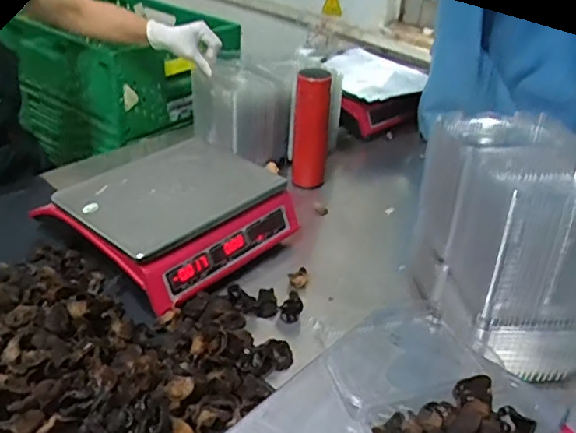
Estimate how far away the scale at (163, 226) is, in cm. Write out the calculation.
Opposite edges: (29, 213), (298, 228)
Real size: about 43.7 cm
Size in the image = sqrt((298 - 29)^2 + (228 - 213)^2) = 269 px
Focal length: about 580 px
Distance from the camera = focal length * real size / size in the image = 580 * 43.7 / 269 = 94.2 cm
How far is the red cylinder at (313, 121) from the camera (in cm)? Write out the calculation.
Opposite edges: (314, 67), (307, 189)
Real size: about 24.6 cm
Size in the image = sqrt((314 - 307)^2 + (189 - 67)^2) = 122 px
Distance from the camera = focal length * real size / size in the image = 580 * 24.6 / 122 = 117.0 cm
